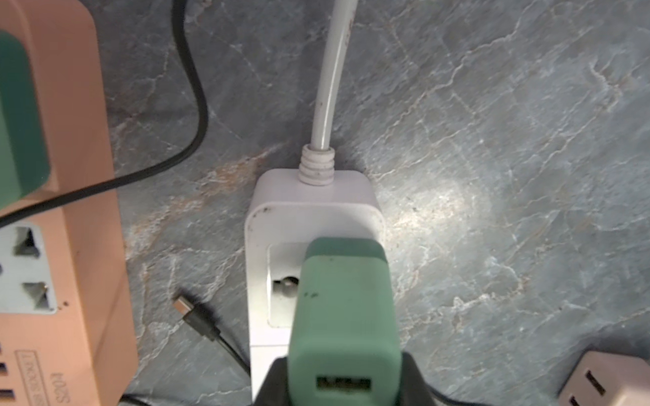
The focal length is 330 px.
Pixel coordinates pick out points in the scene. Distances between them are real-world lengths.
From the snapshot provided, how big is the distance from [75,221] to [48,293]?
0.03 metres

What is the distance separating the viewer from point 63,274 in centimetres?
11.5

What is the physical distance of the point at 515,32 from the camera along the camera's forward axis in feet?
0.40

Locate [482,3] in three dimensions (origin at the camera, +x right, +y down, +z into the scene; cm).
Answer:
(5.7, -6.8, 11.7)

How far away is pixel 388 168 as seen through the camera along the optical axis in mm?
139

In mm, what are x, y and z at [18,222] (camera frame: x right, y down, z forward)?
(-96, 5, 107)

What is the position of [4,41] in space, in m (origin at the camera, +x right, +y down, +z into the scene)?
(-0.080, -0.038, 0.084)

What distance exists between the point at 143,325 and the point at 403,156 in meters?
0.14

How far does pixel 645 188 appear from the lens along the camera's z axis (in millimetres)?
150

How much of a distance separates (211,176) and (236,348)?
3.35 inches

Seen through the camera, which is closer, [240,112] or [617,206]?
[240,112]

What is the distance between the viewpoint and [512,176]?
0.14 metres

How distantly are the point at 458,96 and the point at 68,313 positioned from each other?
161 mm

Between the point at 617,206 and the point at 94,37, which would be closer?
the point at 94,37

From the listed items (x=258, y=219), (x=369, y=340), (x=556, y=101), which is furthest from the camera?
(x=556, y=101)

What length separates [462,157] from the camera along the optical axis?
13.9 centimetres

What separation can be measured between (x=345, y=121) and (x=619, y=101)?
0.11m

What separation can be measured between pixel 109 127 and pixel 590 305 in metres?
0.24

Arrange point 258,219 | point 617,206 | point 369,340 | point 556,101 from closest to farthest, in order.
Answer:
1. point 369,340
2. point 258,219
3. point 556,101
4. point 617,206

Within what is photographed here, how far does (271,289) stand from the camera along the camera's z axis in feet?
0.40

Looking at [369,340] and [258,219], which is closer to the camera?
[369,340]

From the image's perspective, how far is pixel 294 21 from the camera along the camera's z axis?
116 millimetres

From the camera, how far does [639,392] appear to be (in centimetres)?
16.6
